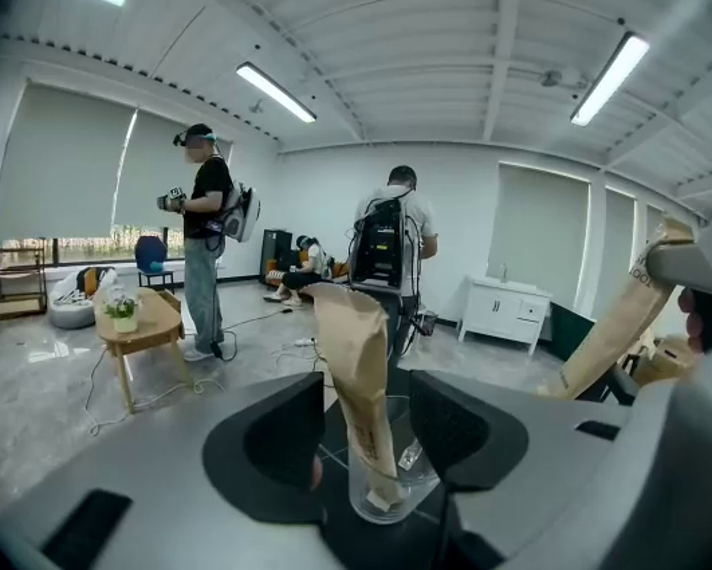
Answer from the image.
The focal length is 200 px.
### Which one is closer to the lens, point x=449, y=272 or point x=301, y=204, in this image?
point x=449, y=272

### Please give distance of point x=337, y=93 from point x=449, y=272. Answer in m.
approximately 2.84 m

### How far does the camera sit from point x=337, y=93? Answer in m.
approximately 1.89 m

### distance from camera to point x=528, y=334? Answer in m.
approximately 1.92 m

